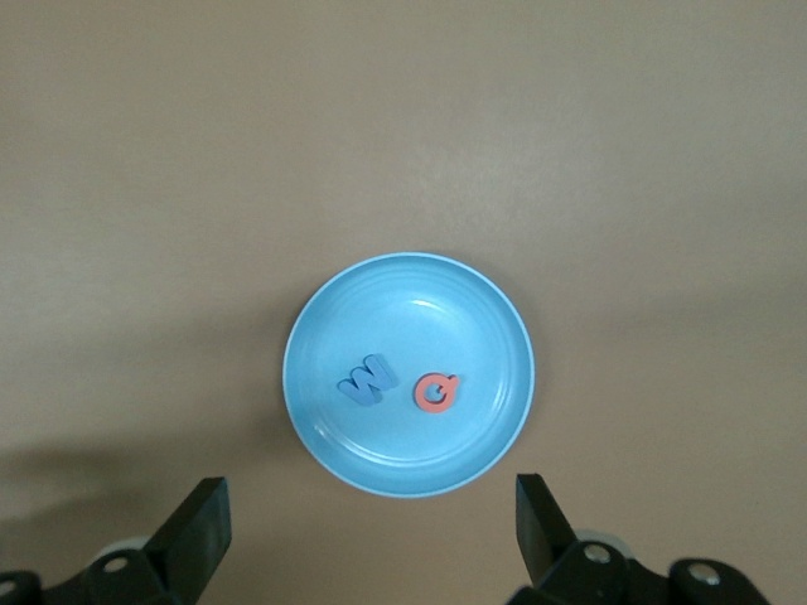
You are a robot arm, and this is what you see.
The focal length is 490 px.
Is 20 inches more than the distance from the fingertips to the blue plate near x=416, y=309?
Yes
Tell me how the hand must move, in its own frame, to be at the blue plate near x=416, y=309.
0.8 inches right; 1.1 inches up; 9.4 inches forward
